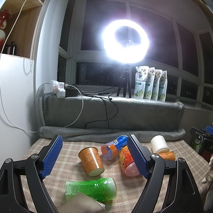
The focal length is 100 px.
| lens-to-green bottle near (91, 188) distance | 168 mm |
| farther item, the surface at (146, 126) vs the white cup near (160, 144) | the surface at (146, 126) |
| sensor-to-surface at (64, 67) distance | 1032 mm |
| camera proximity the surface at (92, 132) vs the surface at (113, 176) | the surface at (113, 176) |
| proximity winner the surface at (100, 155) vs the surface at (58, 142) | the surface at (58, 142) |
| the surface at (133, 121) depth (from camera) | 495 mm |
